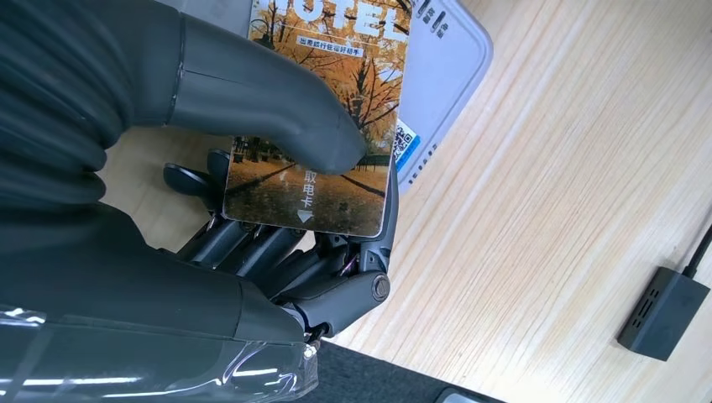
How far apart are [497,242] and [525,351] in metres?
0.098

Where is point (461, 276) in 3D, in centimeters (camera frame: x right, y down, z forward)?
(7.0, 4.7, 23.9)

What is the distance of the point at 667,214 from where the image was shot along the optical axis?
290mm

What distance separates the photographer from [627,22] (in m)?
0.232

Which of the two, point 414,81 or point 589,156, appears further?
point 589,156

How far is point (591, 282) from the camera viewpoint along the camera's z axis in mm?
283

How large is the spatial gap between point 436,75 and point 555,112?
0.378 feet

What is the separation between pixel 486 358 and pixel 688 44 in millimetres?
262

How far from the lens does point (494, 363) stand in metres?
0.266

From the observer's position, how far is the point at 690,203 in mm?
295

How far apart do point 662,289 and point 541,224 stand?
0.486 ft

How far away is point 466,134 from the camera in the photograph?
0.709 ft

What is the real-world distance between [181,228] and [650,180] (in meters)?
0.330

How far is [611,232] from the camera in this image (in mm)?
276

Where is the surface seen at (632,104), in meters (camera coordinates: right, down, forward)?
(0.195, -0.071, 0.251)

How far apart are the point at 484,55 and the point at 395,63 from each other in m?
0.068

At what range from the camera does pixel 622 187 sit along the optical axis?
0.268 metres

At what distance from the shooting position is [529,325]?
0.886ft

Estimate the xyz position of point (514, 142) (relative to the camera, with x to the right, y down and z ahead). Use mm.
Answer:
(101, -40, 229)

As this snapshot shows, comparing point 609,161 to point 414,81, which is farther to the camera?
point 609,161
